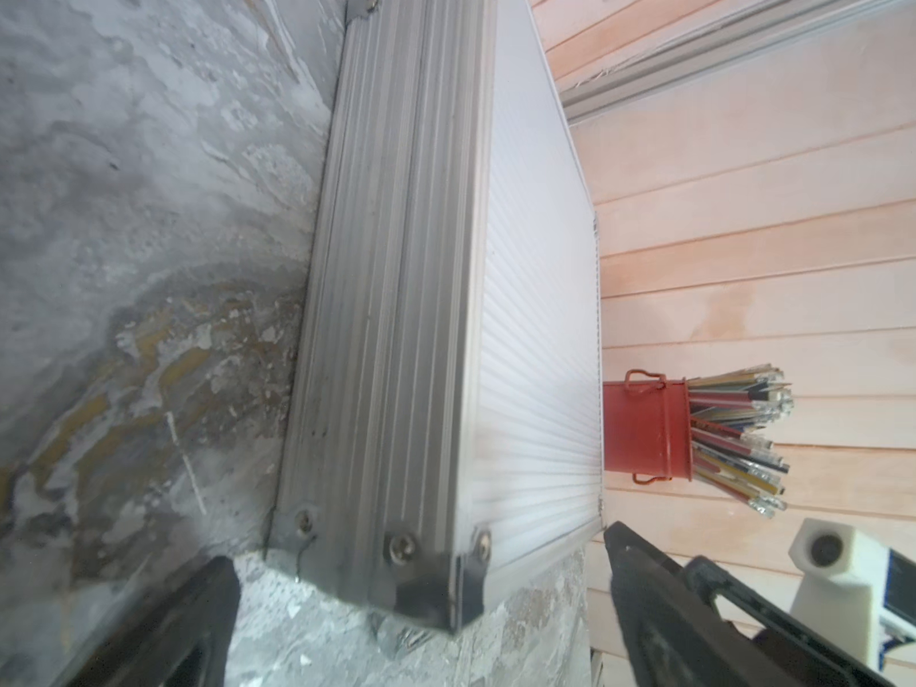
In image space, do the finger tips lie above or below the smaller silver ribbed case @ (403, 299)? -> below
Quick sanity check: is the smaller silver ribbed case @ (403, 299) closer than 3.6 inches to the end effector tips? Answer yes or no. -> yes
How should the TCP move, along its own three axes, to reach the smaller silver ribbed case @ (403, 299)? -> left by 0.3 inches / up by 2.1 inches / forward by 1.4 inches
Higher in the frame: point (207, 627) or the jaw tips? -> the jaw tips
